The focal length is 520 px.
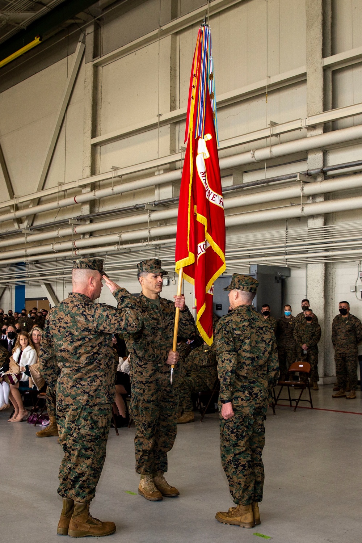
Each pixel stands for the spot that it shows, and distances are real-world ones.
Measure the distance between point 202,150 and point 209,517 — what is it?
2697 millimetres

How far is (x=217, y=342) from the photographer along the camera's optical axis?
11.2ft

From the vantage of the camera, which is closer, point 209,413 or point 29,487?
point 29,487

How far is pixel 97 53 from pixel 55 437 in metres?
12.6

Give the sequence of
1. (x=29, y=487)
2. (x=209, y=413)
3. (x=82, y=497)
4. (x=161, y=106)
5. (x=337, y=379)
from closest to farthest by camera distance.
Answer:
(x=82, y=497), (x=29, y=487), (x=209, y=413), (x=337, y=379), (x=161, y=106)

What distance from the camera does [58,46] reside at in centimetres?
1672

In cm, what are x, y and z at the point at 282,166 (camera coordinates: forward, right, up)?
(1105, 216, 223)

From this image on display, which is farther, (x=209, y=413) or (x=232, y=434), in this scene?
(x=209, y=413)

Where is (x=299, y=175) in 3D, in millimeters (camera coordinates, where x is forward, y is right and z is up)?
(9750, 2226, 1811)

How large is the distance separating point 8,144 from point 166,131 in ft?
27.0

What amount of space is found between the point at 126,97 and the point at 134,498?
40.7 feet

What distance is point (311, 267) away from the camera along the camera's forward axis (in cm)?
1026

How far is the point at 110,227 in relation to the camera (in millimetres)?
13734

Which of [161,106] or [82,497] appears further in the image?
[161,106]

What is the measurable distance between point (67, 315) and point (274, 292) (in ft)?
25.5

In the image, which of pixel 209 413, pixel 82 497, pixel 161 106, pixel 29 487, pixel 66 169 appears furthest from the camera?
pixel 66 169

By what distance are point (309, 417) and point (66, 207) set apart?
1152 cm

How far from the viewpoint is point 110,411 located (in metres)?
3.24

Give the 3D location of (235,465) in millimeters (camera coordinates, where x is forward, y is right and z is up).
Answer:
(3289, 345, -1228)

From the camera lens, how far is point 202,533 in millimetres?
3232

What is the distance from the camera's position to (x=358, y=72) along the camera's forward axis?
9.99 metres

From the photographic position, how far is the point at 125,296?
11.0ft

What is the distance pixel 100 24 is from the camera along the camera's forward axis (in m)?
15.3
